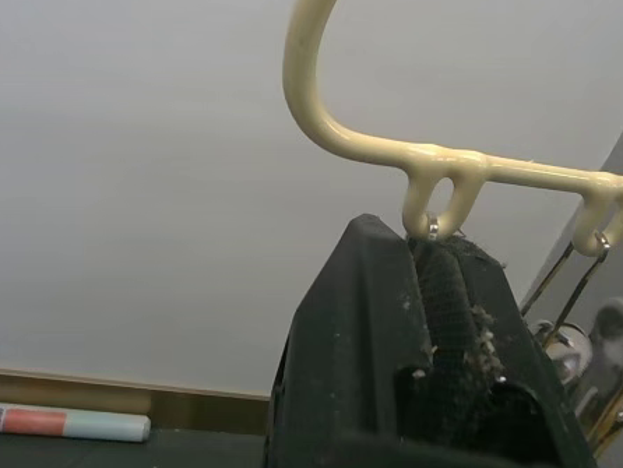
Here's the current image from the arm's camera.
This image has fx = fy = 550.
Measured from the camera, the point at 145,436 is 99cm away.
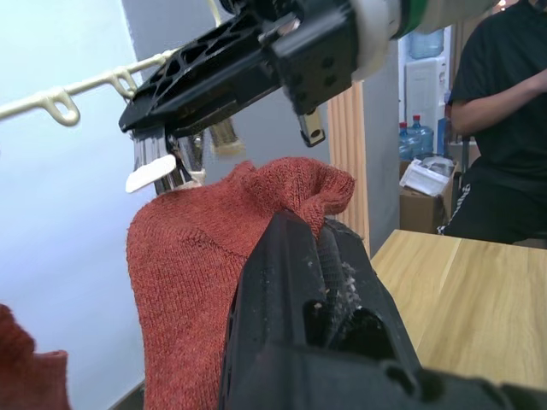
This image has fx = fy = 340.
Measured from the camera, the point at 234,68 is 13cm away.
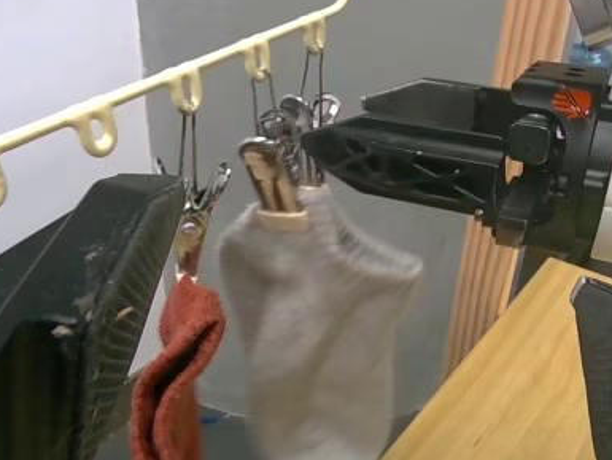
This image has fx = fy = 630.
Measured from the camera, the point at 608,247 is 19cm away.
